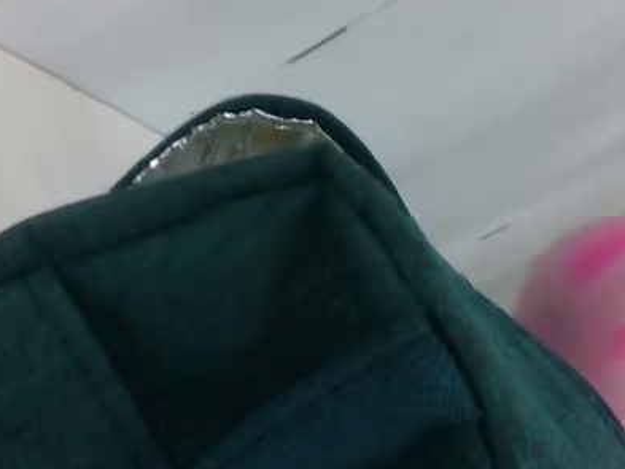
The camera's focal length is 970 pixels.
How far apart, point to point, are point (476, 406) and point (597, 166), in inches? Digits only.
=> 42.8
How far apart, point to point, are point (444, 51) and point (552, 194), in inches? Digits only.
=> 21.4
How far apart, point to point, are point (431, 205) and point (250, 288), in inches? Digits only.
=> 36.1
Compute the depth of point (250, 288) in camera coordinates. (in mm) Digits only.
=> 171
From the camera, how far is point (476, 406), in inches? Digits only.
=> 6.2
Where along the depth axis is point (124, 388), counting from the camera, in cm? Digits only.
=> 16.8
